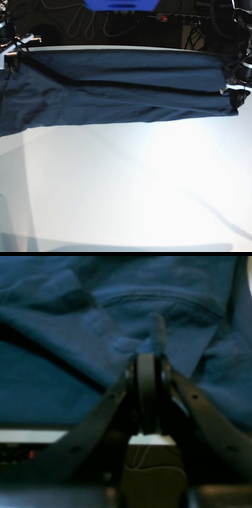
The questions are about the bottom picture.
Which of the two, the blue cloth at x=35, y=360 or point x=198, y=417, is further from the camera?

The blue cloth at x=35, y=360

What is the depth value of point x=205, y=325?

~6 inches

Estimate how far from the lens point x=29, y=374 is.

~7 inches

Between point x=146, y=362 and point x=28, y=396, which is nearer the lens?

Point x=146, y=362

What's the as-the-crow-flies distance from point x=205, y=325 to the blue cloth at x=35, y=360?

~6 inches

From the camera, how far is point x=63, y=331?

~6 inches

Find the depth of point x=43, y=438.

~6 inches

